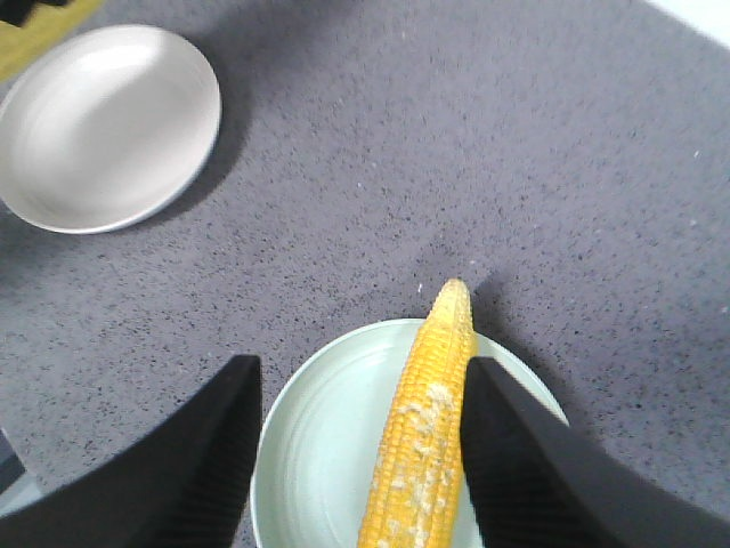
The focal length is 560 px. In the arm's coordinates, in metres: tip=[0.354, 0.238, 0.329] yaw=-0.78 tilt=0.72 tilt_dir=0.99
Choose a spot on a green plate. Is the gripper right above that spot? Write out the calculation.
Green plate: at (323, 427)
Spot straight below the gripper: (417, 432)
Error right in the picture ≈ -0.062 m
Error up in the picture ≈ 0.005 m
Picture right, in the arm's axes = (cos(yaw), sin(yaw)) = (cos(-0.78), sin(-0.78)) = (0.711, -0.703)
Picture up, in the arm's axes = (-sin(yaw), cos(yaw)) = (0.703, 0.711)
Move = error right · picture right + error up · picture up = -0.062 · (0.711, -0.703) + 0.005 · (0.703, 0.711) = (-0.041, 0.047) m
Goal = tip + move = (0.354, 0.238) + (-0.041, 0.047) = (0.313, 0.285) m
Distance to move = √((-0.041)² + 0.047²) = 0.062 m
Lined up (within 0.02 m)? 0.062 ≥ 0.02, so no
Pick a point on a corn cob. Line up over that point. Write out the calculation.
Corn cob: at (416, 478)
Spot straight below the gripper: (417, 432)
Error right in the picture ≈ -0.001 m
Error up in the picture ≈ -0.023 m
Picture right, in the arm's axes = (cos(yaw), sin(yaw)) = (cos(-0.78), sin(-0.78)) = (0.711, -0.703)
Picture up, in the arm's axes = (-sin(yaw), cos(yaw)) = (0.703, 0.711)
Move = error right · picture right + error up · picture up = -0.001 · (0.711, -0.703) + (-0.023) · (0.703, 0.711) = (-0.017, -0.016) m
Goal = tip + move = (0.354, 0.238) + (-0.017, -0.016) = (0.337, 0.222) m
Distance to move = √((-0.017)² + (-0.016)²) = 0.023 m
Lined up before moving (within 0.02 m)? 0.023 ≥ 0.02, so no
